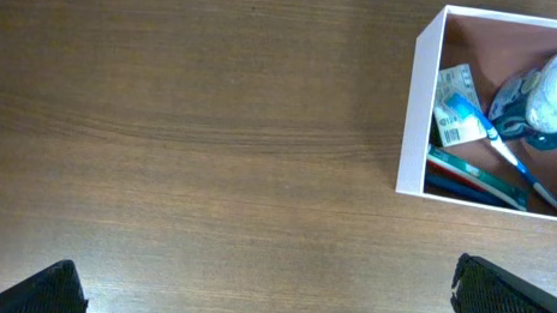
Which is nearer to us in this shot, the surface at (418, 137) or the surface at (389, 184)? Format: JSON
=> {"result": "surface at (418, 137)"}
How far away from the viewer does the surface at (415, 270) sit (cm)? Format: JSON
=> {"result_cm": 45.5}
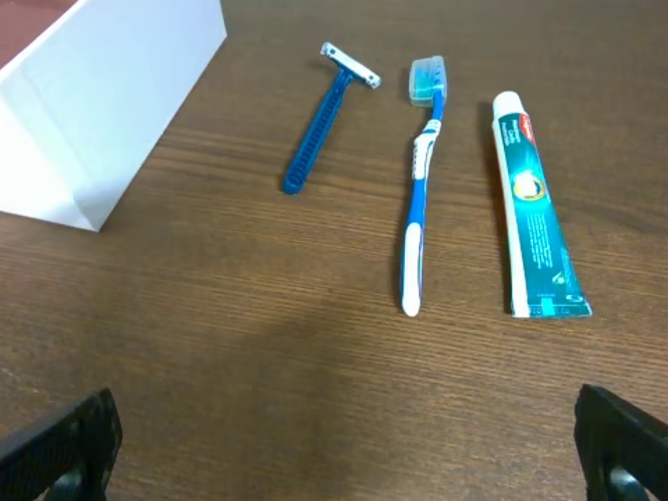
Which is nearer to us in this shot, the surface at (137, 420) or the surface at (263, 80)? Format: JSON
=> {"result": "surface at (137, 420)"}
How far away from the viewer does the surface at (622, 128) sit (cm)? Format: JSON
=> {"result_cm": 28.6}
